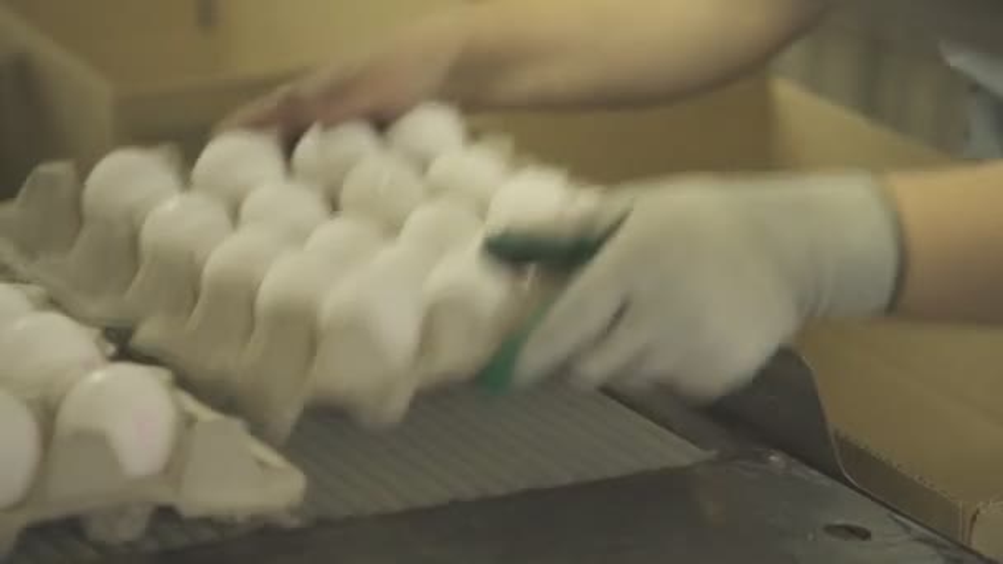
What is the depth value of the white latex glove? In feet, please. Reply in plain English.

4.4 feet from the camera.

Tell me: point x=340, y=167 or point x=726, y=259, which is nearer the camera? Reply in plain English.

Looks like point x=726, y=259.

Point x=372, y=469 is how far from the camera? In feet, please. Reply in plain English.

About 4.6 feet from the camera.

Give me the depth of point x=192, y=213. In feet, please. Reply in plain English.

It's roughly 4.9 feet from the lens.

Could you work out the distance between point x=340, y=167 and point x=726, y=259? In feet, please. Reply in plain English.

Around 1.0 feet, point to point.

